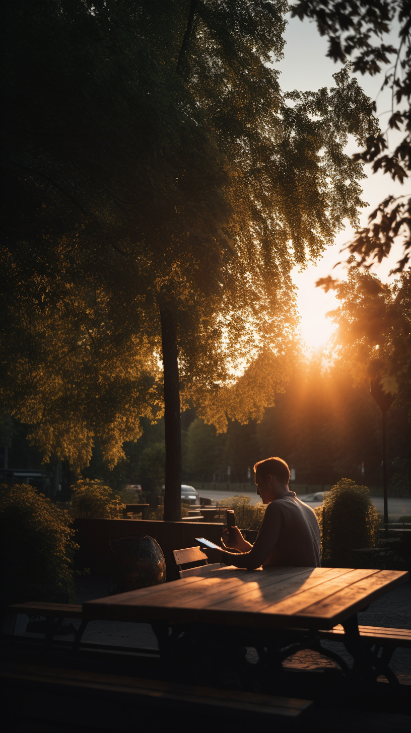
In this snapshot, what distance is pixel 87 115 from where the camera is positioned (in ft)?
25.1

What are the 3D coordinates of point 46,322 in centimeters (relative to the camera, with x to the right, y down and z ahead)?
(-413, -113, 1653)

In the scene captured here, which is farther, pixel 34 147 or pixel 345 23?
pixel 34 147

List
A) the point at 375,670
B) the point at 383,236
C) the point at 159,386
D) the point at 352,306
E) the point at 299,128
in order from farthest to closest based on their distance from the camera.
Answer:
the point at 159,386
the point at 299,128
the point at 352,306
the point at 383,236
the point at 375,670

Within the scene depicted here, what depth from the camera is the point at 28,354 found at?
17266mm

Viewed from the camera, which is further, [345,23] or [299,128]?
[299,128]

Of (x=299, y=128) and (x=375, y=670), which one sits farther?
(x=299, y=128)

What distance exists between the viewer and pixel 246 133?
13.8 m

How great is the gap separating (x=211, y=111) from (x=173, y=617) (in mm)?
12304

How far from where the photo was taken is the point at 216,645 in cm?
386

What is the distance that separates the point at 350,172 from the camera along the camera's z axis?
14.8m

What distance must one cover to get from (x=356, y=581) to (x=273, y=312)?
38.5ft

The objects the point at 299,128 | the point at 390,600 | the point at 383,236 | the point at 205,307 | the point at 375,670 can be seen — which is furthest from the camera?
the point at 299,128

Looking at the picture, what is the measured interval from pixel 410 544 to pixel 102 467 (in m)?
25.3

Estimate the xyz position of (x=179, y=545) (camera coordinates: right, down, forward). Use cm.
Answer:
(-44, 307, 1091)

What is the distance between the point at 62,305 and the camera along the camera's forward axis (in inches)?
532

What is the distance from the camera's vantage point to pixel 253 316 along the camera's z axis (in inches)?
615

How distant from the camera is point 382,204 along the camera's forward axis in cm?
532

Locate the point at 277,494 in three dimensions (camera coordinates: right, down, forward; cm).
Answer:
(52, 93, 463)

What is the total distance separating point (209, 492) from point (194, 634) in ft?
229

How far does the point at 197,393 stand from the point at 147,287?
21.3 feet

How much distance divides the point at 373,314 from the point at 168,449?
8849mm

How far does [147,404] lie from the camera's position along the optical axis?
56.4 ft
